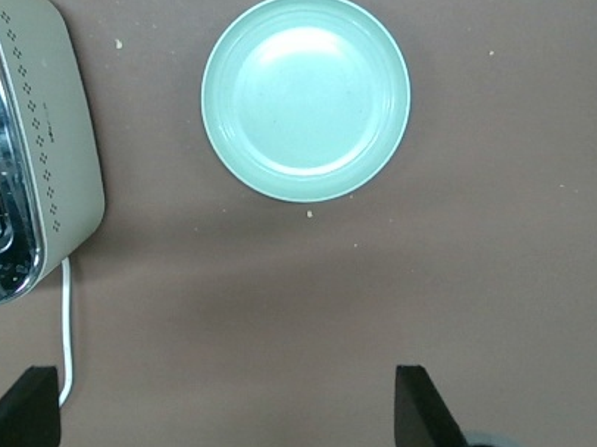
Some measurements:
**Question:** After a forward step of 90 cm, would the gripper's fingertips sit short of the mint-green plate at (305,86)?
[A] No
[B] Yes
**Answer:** A

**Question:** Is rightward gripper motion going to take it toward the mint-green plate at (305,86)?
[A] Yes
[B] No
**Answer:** A

